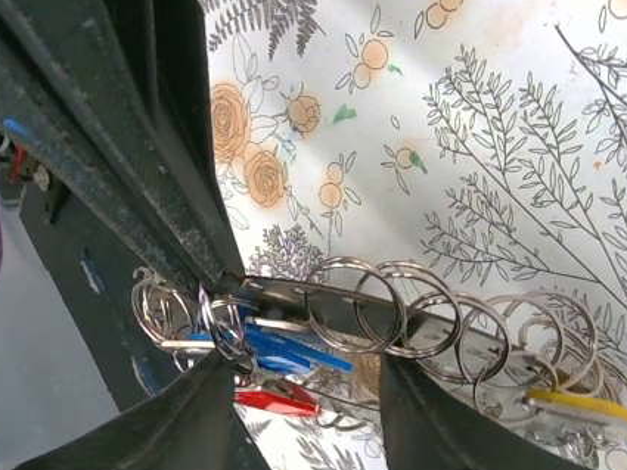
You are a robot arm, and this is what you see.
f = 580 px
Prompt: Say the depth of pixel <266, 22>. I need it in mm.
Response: 275

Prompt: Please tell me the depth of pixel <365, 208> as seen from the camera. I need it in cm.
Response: 24.7

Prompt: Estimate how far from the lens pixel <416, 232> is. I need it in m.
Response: 0.231

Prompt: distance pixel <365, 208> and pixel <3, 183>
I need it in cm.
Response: 41.2

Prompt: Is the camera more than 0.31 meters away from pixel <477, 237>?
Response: no

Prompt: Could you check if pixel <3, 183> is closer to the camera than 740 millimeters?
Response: yes

